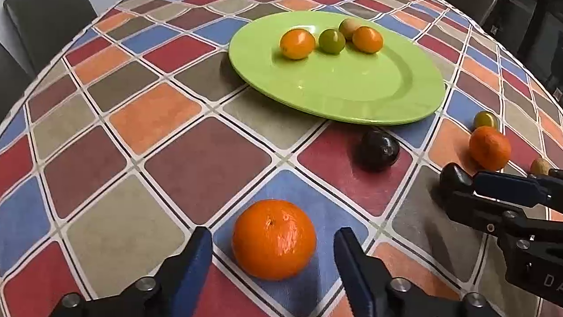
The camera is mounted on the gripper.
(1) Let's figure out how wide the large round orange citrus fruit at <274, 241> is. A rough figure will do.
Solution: Approximately 4 centimeters.
